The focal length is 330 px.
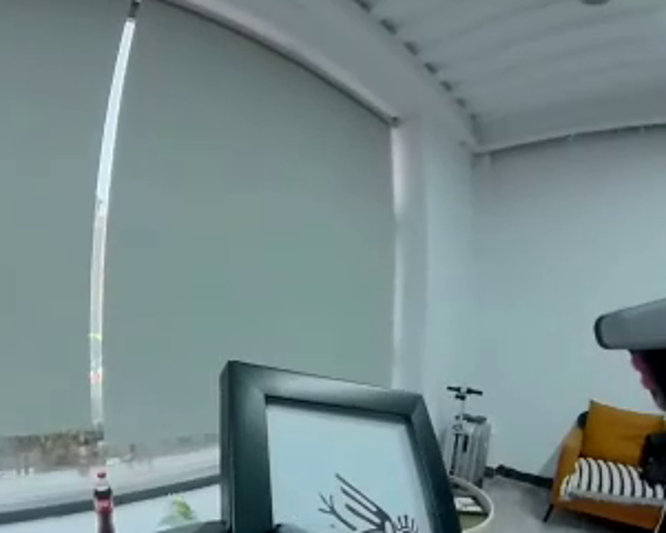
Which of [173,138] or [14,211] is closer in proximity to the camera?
[14,211]

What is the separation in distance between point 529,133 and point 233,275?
272.6cm

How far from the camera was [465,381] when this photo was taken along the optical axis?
2.61 m

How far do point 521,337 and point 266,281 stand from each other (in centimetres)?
226.5

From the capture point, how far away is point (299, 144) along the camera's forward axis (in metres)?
1.76

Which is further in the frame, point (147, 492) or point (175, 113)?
point (175, 113)

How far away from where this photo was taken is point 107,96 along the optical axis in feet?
3.51

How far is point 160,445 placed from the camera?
3.840ft

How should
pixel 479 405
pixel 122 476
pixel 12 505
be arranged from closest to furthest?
pixel 12 505 < pixel 122 476 < pixel 479 405

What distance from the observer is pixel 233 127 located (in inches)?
57.88

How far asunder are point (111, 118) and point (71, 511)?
150.0 cm

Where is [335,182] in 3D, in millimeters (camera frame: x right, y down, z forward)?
(18, -466, 1925)

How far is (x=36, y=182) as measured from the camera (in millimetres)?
854

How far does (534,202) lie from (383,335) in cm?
183.2

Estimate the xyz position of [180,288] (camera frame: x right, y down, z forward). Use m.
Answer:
(-0.568, 0.064, 1.178)

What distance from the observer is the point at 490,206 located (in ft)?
10.01

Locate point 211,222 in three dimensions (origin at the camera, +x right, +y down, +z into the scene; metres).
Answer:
(-0.481, -0.194, 1.323)

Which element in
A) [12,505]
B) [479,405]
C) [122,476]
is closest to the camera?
[12,505]

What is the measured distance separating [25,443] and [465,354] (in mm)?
2885

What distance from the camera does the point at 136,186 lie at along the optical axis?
3.648 feet

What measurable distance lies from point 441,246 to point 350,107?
3.532 feet

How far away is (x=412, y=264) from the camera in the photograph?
2269 mm

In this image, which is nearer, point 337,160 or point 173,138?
point 173,138
